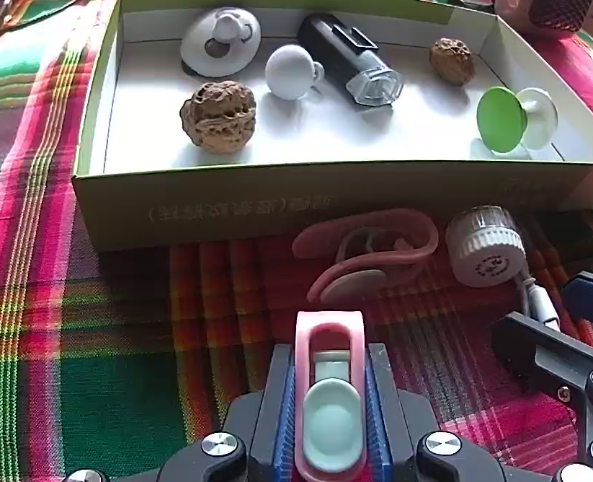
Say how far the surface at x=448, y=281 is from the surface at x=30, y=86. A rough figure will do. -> about 0.22 m
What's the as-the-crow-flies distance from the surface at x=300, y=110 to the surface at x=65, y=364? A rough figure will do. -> about 0.15 m
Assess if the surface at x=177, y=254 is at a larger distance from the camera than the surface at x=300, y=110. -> nope
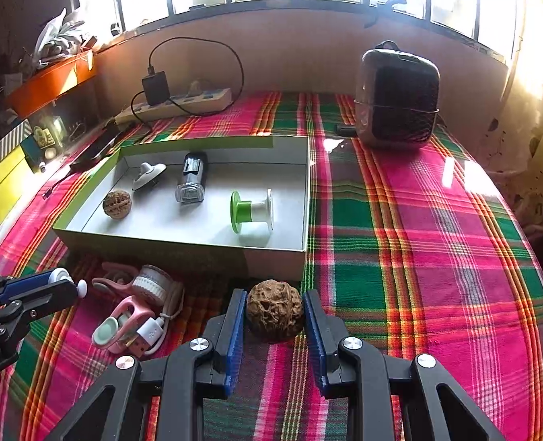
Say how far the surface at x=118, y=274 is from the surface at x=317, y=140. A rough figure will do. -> about 0.28 m
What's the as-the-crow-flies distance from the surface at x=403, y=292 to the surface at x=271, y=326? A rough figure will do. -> about 0.11 m
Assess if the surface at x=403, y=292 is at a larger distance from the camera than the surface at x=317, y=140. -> nope
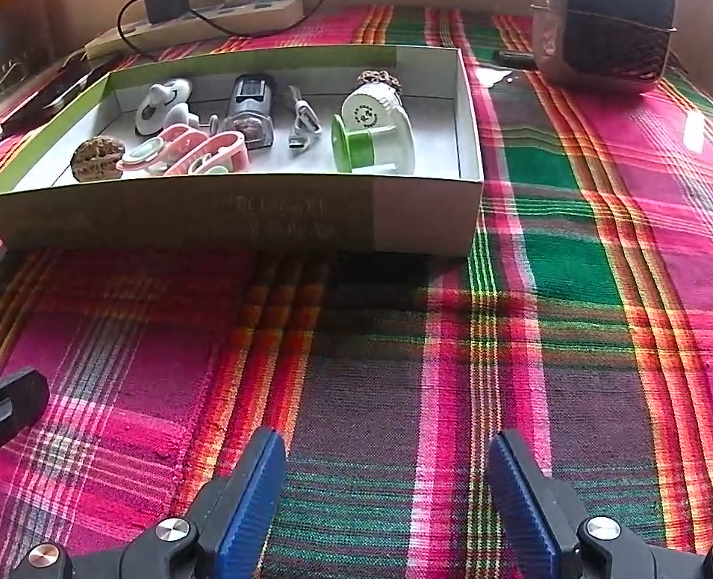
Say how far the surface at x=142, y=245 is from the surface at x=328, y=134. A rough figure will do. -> about 0.11 m
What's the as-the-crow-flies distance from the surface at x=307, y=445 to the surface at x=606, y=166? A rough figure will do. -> about 0.21 m
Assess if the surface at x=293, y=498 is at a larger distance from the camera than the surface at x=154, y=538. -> yep
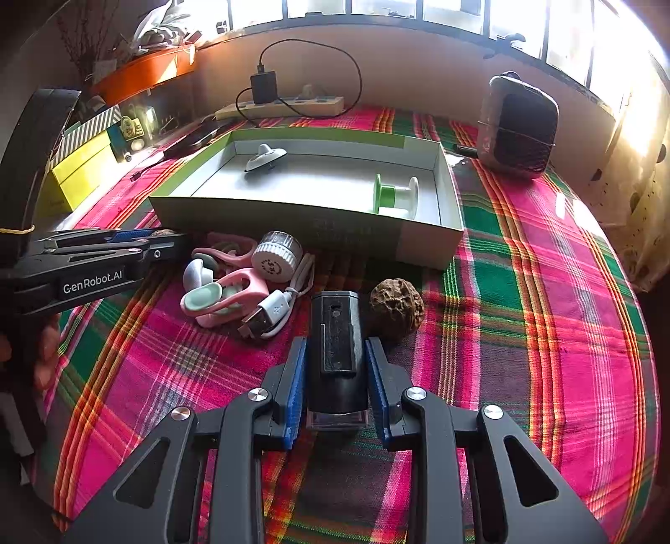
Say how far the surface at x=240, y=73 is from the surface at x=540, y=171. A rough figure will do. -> about 0.63 m
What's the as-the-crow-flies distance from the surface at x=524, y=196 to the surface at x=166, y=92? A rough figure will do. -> about 0.70 m
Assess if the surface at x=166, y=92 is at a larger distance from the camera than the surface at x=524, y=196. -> yep
